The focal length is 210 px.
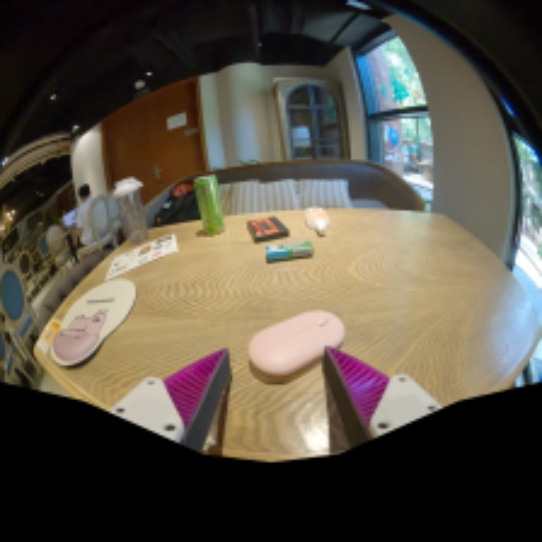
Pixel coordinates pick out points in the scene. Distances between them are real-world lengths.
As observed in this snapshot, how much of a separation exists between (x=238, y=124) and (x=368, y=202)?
2188 mm

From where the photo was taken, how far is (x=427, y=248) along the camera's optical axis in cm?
36.9

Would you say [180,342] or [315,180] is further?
[315,180]

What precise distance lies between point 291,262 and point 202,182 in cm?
30.0

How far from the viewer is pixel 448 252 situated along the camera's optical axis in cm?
34.1

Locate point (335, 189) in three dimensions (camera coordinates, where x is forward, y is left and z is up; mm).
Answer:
(1258, -412, 520)

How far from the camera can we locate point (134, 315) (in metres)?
0.288

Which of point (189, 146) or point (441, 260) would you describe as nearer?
point (441, 260)

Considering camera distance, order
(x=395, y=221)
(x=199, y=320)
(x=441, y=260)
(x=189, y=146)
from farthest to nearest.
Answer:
(x=189, y=146)
(x=395, y=221)
(x=441, y=260)
(x=199, y=320)

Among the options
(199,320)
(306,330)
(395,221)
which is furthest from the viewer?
(395,221)

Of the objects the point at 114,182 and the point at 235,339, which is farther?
the point at 114,182

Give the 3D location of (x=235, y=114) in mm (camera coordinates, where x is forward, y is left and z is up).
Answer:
(2298, 488, 2140)

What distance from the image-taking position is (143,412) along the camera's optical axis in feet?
0.209

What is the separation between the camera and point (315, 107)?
6.506ft

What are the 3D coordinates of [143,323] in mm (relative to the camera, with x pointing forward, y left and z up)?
(272, 194, -80)

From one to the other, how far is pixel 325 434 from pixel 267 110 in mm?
3174

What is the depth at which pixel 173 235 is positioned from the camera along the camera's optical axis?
583 mm

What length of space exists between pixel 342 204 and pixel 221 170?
1.006 metres

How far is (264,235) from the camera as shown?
0.458m

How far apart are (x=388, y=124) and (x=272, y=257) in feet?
7.205

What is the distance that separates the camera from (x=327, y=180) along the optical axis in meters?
1.397

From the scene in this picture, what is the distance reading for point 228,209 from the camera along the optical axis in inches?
51.03

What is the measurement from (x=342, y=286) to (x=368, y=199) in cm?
127.6
